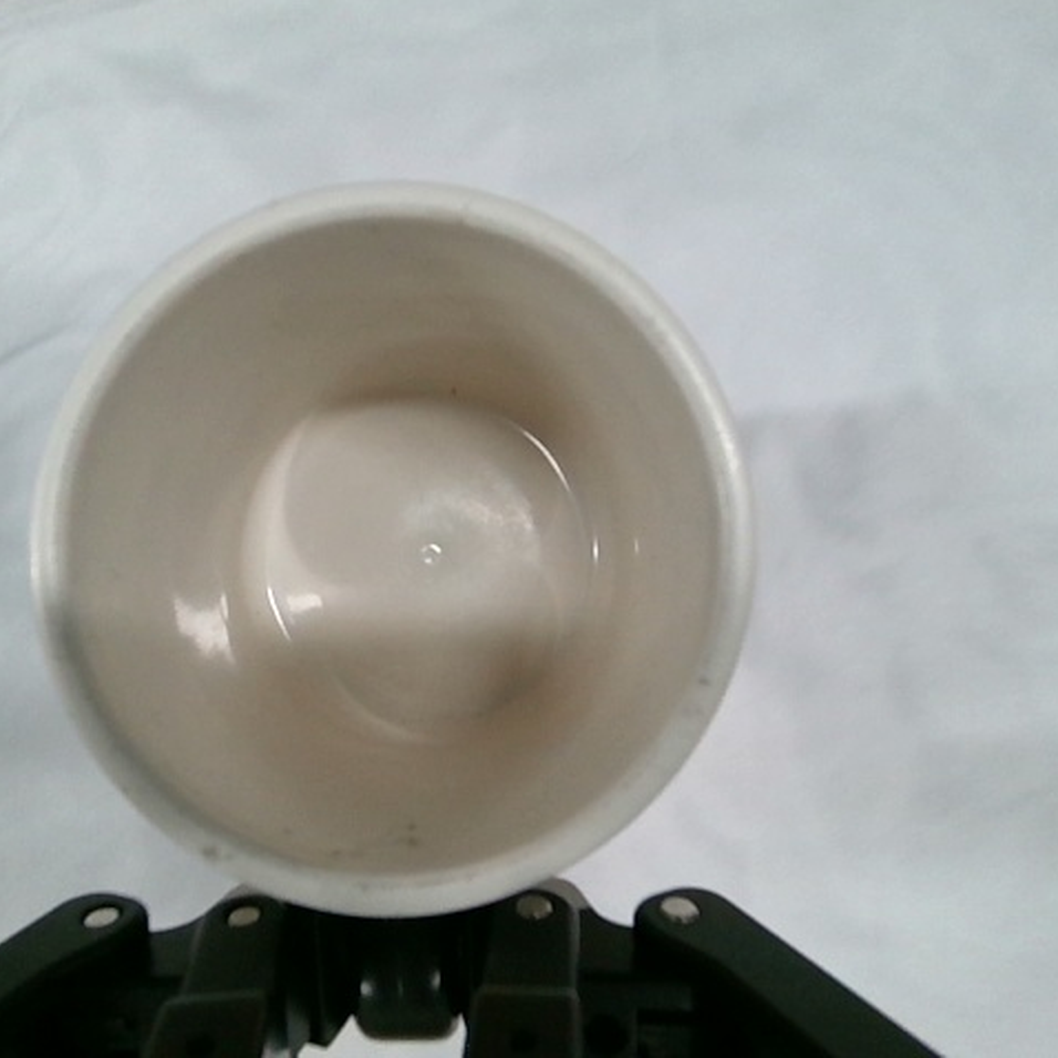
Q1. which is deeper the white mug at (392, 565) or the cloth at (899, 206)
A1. cloth

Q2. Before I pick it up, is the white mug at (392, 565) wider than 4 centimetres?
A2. Yes

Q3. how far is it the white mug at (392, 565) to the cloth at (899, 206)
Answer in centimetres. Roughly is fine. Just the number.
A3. 20

